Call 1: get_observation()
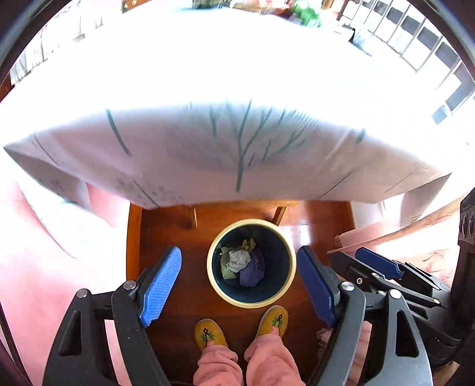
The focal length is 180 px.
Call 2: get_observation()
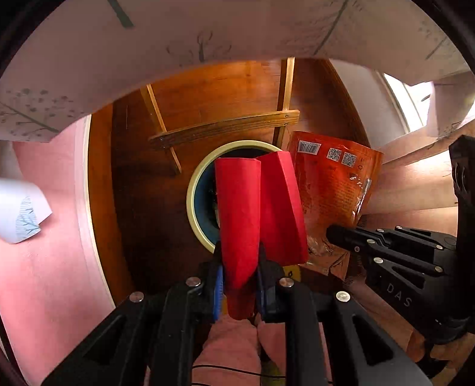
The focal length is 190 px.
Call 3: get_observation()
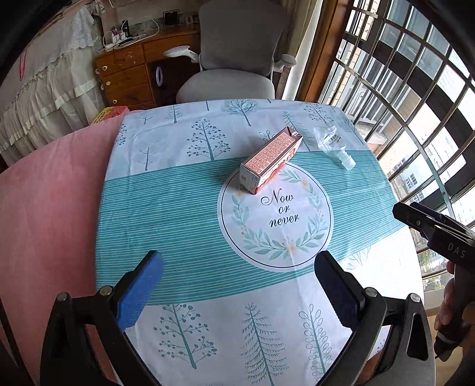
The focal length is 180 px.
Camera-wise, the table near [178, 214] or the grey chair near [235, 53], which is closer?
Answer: the table
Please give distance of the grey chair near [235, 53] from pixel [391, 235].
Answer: 1071mm
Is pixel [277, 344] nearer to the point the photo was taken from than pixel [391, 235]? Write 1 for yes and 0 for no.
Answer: 1
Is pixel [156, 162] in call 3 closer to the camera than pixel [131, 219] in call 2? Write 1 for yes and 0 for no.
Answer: 1
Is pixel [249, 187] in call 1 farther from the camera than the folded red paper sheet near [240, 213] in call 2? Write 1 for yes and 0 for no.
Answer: 1
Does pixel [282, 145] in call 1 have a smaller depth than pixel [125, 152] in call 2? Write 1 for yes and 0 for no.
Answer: 1
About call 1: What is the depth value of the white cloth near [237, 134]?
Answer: 107mm
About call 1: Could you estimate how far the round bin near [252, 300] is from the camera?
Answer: 444mm
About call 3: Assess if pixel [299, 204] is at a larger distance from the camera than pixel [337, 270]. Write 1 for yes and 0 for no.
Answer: 1
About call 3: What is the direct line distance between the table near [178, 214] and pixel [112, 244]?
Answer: 126mm
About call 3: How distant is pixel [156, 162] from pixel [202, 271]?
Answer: 213mm
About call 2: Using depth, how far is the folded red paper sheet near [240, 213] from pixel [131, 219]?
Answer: 595mm
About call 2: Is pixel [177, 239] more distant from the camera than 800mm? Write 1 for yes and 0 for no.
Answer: 0
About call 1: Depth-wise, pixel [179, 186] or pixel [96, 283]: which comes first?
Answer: pixel [179, 186]
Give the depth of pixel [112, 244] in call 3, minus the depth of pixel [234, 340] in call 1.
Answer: -333mm
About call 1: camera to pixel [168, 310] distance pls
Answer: 578mm
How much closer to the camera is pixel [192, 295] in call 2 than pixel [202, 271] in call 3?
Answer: 169mm
